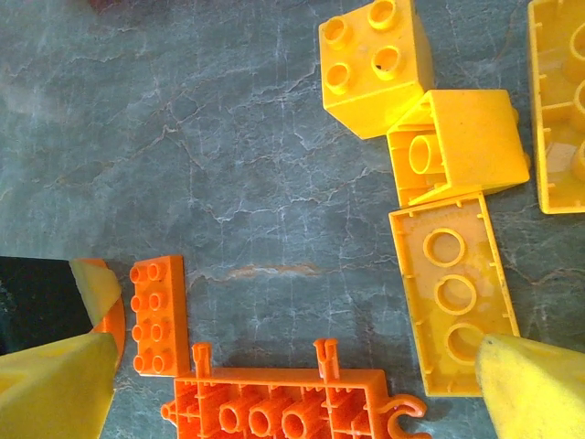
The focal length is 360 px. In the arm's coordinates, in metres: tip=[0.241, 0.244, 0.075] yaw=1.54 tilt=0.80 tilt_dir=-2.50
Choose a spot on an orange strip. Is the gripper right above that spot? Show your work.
Orange strip: at (284, 403)
Going straight down, the gripper lands at: (376, 321)
Gap right in the image: about -0.034 m
Gap up in the image: about -0.033 m
Image right, in the arm's axes = (cos(yaw), sin(yaw)) = (cos(1.54), sin(1.54)) = (0.031, 1.000)
Image up, in the arm's axes = (-sin(yaw), cos(yaw)) = (-1.000, 0.031)
Move = gap right * image right + gap up * image up = -0.034 * (0.031, 1.000) + (-0.033) * (-1.000, 0.031) = (0.032, -0.035) m
New position = tip + move = (0.241, 0.244) + (0.032, -0.035) = (0.273, 0.209) m
Distance to move = sqrt(0.032^2 + (-0.035)^2) = 0.047 m
Lined up (within 0.02 m)? 0.047 >= 0.02, so no
